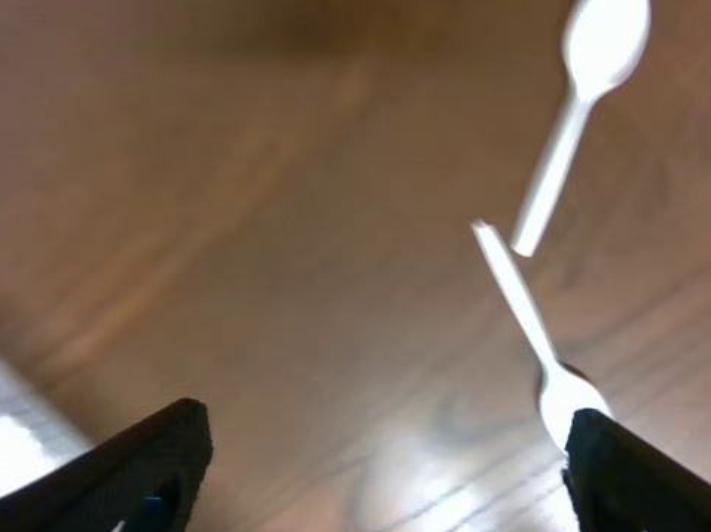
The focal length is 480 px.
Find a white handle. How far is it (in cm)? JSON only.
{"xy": [543, 193], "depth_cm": 30.2}
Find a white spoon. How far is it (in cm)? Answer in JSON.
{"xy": [609, 23], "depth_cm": 29.0}
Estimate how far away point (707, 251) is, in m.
0.294
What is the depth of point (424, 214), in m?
0.312
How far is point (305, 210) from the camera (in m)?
0.320
